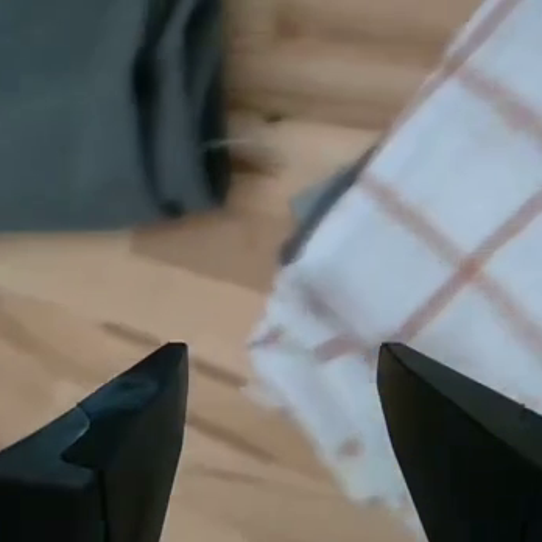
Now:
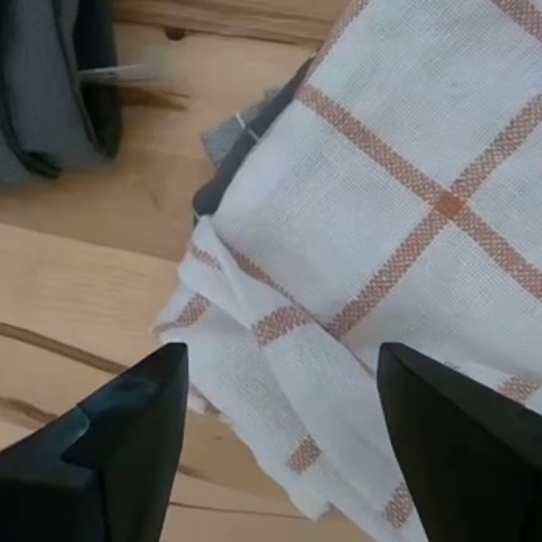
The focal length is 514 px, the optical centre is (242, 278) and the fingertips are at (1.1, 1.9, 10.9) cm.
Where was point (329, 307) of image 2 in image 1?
[376, 338]
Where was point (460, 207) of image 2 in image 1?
[476, 272]
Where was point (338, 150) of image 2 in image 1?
[388, 223]
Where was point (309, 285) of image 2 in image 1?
[362, 320]
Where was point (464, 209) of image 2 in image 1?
[480, 273]
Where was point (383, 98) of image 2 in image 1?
[424, 186]
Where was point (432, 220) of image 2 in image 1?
[456, 280]
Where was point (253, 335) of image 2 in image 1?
[315, 356]
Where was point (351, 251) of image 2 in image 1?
[394, 297]
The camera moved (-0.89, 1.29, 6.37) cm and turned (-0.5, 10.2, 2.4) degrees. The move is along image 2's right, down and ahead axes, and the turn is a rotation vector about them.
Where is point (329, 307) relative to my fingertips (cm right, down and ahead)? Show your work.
In image 1: (376, 338)
Lens distortion: small
With the camera's turn undone = (376, 338) rotated by (0.5, -10.2, -2.4) degrees = (284, 328)
Parallax in x = 284 - 329 = -45 px
Pixels from centre = 284 - 242 = 42 px
Depth = (focal length * move right - pixels from centre * move ahead) / parallax = (514 * (-0.89) - 42 * 6.37) / (-45) = (-457.46 - 267.54) / (-45) = -725 / (-45) = 16.1 cm
Right of the camera = (x - centre x) * depth / focal length = (329 - 242) * 16.1 / 514 = 2.7 cm
Down from the camera = (y - centre y) * depth / focal length = (307 - 278) * 16.1 / 514 = 0.9 cm
Offset = (right, down, depth) - fingertips = (2.7, 0.9, 16.1) - (1.1, 1.9, 10.9) = (1.6, -1.0, 5.2) cm
Between the fingers? no
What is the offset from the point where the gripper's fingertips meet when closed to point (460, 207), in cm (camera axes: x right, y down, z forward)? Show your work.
In image 1: (476, 272)
Lens distortion: small
With the camera's turn undone = (476, 272) rotated by (0.5, -10.2, -2.4) degrees = (372, 261)
Parallax in x = 372 - 460 = -88 px
Pixels from centre = 372 - 242 = 130 px
Depth = (focal length * move right - pixels from centre * move ahead) / parallax = (514 * (-0.89) - 130 * 6.37) / (-88) = (-457.46 - 828.1) / (-88) = -1285.56 / (-88) = 14.6 cm
Right of the camera = (x - centre x) * depth / focal length = (460 - 242) * 14.6 / 514 = 6.2 cm
Down from the camera = (y - centre y) * depth / focal length = (207 - 278) * 14.6 / 514 = -2.0 cm
Offset = (right, down, depth) - fingertips = (6.2, -2.0, 14.6) - (1.1, 1.9, 10.9) = (5.1, -3.9, 3.7) cm
Between the fingers? no
